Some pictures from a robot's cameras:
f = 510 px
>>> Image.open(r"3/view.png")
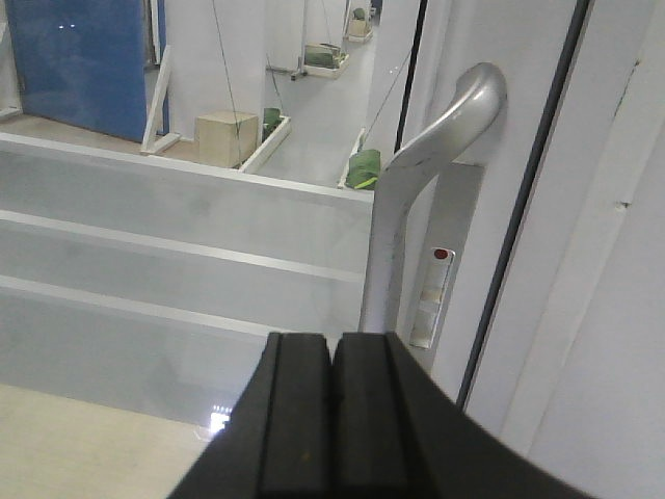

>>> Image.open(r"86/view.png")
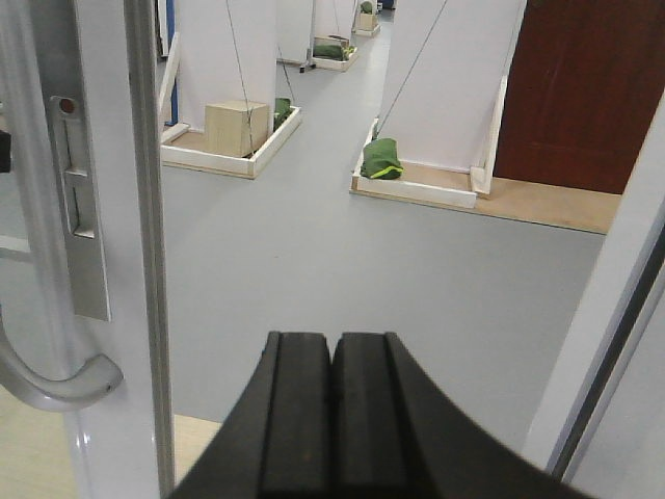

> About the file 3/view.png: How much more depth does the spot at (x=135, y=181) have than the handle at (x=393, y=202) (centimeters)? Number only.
7.4
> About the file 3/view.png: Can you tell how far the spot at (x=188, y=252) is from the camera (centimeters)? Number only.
38.0
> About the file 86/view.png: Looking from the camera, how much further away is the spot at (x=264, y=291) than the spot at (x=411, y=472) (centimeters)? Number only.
172.7
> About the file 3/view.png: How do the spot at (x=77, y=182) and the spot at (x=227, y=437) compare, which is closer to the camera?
spot at (x=227, y=437)
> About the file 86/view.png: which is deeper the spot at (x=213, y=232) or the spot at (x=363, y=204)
spot at (x=363, y=204)
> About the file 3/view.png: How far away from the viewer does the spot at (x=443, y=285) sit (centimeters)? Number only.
35.9
